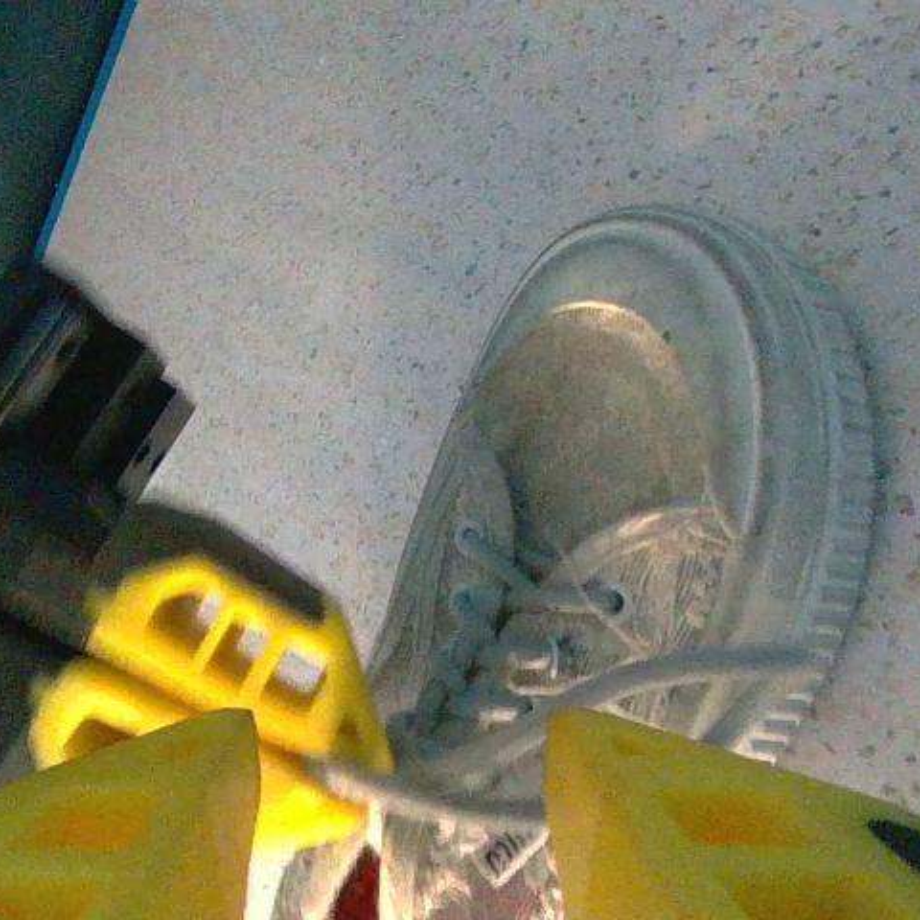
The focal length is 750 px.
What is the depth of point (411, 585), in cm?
19.4
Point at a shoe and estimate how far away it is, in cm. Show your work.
Pixel: (648, 489)
Endpoints: (439, 453), (857, 593)
Span in the image = √((857 − 439)² + (593 − 453)²) = 441 px
True span ≈ 9.8 cm
Distance from the camera = focal length × true span ÷ span in the image = 750 × 9.8 ÷ 441 = 16.7 cm
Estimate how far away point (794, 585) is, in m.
0.14
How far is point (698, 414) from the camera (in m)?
0.15
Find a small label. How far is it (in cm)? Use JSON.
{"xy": [505, 853], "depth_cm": 15.0}
